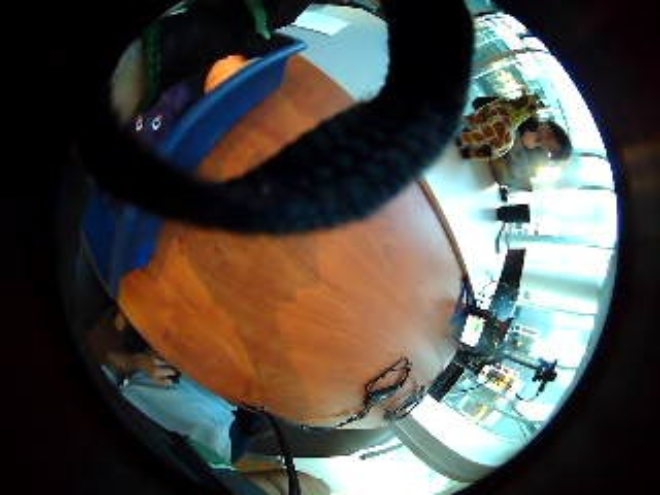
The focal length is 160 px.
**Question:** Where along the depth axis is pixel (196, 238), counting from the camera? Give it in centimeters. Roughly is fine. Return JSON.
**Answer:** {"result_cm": 17}

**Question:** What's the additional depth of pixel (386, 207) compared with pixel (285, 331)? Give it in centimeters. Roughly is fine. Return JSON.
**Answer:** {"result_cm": 5}

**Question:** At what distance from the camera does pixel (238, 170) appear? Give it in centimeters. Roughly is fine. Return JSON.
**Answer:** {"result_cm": 18}

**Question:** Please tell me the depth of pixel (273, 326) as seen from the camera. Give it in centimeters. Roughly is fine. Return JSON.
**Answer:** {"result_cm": 21}

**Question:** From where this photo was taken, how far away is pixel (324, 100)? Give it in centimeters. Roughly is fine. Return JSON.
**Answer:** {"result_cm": 21}

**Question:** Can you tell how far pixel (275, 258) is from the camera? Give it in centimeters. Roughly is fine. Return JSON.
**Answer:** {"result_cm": 21}

